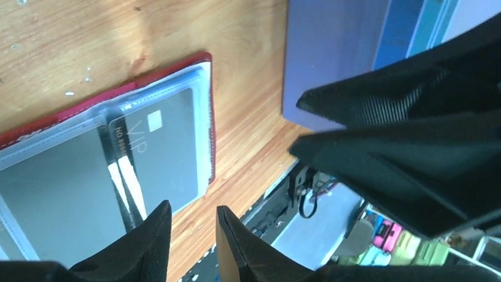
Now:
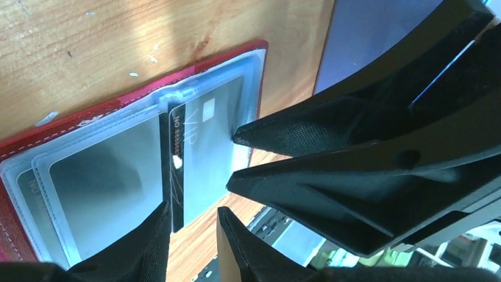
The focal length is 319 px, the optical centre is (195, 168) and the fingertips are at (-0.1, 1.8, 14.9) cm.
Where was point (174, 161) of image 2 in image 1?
[122, 168]
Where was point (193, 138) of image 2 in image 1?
[142, 147]
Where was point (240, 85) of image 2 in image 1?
[189, 96]
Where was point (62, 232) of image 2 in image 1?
[15, 233]
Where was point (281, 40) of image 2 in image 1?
[229, 51]
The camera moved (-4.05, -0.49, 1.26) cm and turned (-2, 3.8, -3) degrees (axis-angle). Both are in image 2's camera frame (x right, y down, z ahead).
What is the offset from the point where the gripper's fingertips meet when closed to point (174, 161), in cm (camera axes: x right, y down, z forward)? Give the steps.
Same point in image 1: (122, 168)
Lens distortion: small
Corrected for the turn = (122, 168) rotated by (2, -3.8, 3) degrees = (100, 152)
Shift in x = 100 - 174 = -74 px
Pixels from centre = 100 - 195 = -95 px
Depth = (focal length * move right - pixels from centre * move ahead) / shift = (319 * (-4.05) - (-95) * 1.26) / (-74) = (-1291.95 - (-119.7)) / (-74) = -1172.25 / (-74) = 15.8 cm
Right of the camera = (x - centre x) * depth / focal length = (174 - 195) * 15.8 / 319 = -1.0 cm
Down from the camera = (y - centre y) * depth / focal length = (161 - 168) * 15.8 / 319 = -0.3 cm
From the fingertips = (right, down, depth) - fingertips = (-1.0, -0.3, 15.8) - (-0.1, 1.8, 14.9) = (-0.9, -2.1, 0.9) cm
Between the fingers? no
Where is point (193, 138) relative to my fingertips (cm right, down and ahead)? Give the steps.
Same point in image 1: (142, 147)
Lens distortion: small
Corrected for the turn = (142, 147) rotated by (2, -3.8, 3) degrees = (121, 132)
Shift in x = 121 - 193 = -72 px
Pixels from centre = 121 - 195 = -74 px
Depth = (focal length * move right - pixels from centre * move ahead) / shift = (319 * (-4.05) - (-74) * 1.26) / (-72) = (-1291.95 - (-93.24)) / (-72) = -1198.71 / (-72) = 16.6 cm
Right of the camera = (x - centre x) * depth / focal length = (193 - 195) * 16.6 / 319 = -0.1 cm
Down from the camera = (y - centre y) * depth / focal length = (138 - 168) * 16.6 / 319 = -1.6 cm
From the fingertips = (right, down, depth) - fingertips = (-0.1, -1.6, 16.6) - (-0.1, 1.8, 14.9) = (0.0, -3.4, 1.7) cm
Between the fingers? no
